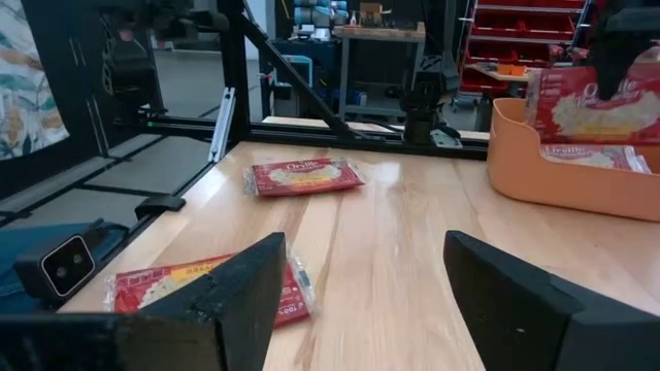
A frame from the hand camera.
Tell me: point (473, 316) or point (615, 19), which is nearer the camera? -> Point (473, 316)
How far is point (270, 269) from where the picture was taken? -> 8.7 centimeters
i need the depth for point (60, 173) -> 220.0 centimeters
